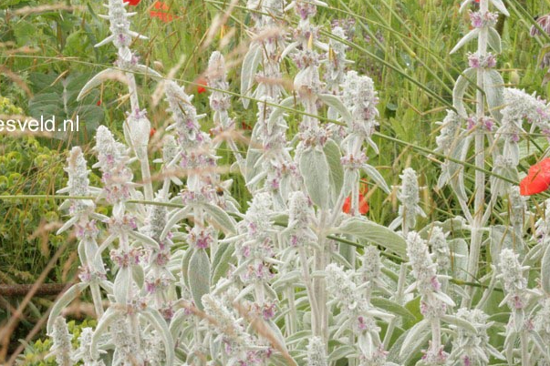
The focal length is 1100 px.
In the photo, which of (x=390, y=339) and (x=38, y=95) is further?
(x=38, y=95)

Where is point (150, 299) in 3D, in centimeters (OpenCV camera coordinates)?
(-20, 19, 180)

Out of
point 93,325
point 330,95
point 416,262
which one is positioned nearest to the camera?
point 416,262

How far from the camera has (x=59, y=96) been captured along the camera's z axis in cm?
300

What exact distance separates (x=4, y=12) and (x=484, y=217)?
1850 mm

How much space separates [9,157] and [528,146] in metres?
1.20

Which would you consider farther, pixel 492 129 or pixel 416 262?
pixel 492 129

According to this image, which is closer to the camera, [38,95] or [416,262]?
[416,262]

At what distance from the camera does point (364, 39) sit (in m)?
3.16

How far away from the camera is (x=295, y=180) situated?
180cm

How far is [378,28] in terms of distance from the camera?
314cm

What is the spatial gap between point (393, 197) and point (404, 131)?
1.64 ft

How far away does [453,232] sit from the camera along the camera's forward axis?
8.04ft

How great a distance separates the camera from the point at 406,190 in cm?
176

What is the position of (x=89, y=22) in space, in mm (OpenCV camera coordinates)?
(-562, -490, 3354)

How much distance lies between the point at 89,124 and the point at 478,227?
1388 millimetres

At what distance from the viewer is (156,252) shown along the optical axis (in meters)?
1.74

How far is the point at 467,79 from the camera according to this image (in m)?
1.69

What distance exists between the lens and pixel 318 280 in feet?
5.70

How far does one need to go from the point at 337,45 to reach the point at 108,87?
4.23 ft

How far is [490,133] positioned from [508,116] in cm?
5

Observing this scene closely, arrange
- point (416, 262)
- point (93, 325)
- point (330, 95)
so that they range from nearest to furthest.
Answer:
point (416, 262) < point (330, 95) < point (93, 325)

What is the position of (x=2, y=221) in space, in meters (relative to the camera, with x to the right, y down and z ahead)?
(-0.62, 0.09, 2.55)
